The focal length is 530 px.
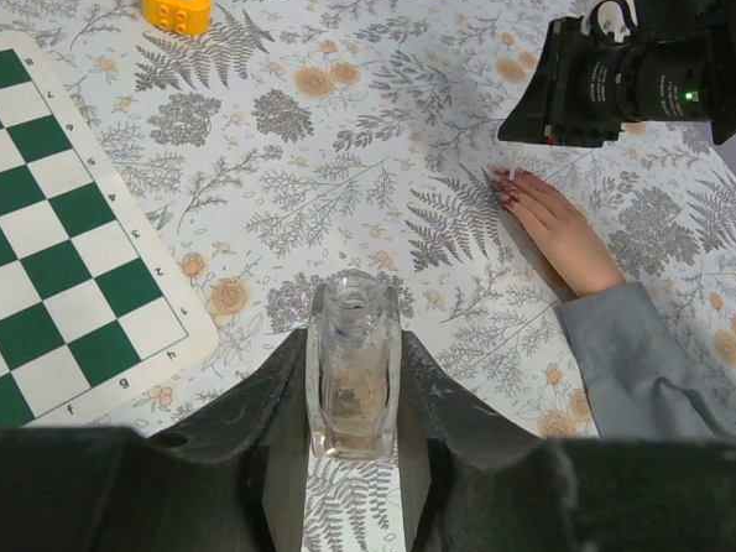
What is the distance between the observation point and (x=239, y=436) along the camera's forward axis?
0.248ft

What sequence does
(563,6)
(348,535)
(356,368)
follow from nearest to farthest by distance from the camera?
1. (356,368)
2. (348,535)
3. (563,6)

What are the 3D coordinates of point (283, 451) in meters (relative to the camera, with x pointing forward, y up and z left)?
(0.084, -0.028, 0.013)

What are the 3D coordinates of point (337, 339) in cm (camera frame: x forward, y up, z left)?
(12.3, -1.5, 0.7)

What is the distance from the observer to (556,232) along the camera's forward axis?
1.689ft

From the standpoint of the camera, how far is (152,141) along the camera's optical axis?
1.490 feet

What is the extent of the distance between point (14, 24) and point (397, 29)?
386mm

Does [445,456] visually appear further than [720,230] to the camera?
No

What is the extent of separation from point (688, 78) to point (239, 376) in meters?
0.372

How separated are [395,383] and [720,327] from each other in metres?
0.606

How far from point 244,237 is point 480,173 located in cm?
26.4

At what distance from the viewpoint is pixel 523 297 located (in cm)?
51.9

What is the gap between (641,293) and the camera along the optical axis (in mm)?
499

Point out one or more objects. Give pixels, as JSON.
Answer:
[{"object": "small clear glass bottle", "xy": [354, 394]}]

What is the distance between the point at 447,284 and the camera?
19.52 inches

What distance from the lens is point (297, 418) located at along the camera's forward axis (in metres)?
0.099

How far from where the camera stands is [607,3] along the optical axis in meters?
0.408

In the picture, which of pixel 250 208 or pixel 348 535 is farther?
pixel 250 208
